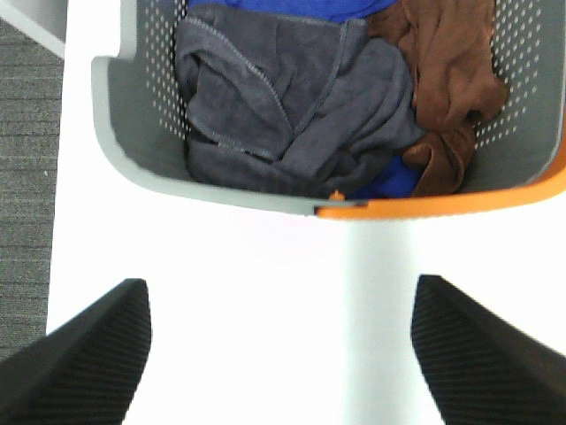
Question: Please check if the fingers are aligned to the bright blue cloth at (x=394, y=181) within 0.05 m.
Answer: No

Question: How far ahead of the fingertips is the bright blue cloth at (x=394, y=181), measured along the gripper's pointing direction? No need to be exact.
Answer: 22 cm

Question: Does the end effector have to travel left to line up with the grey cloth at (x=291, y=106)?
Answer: No

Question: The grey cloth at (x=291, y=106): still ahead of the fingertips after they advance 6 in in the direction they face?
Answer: Yes

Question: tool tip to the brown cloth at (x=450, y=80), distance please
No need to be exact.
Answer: 27 cm

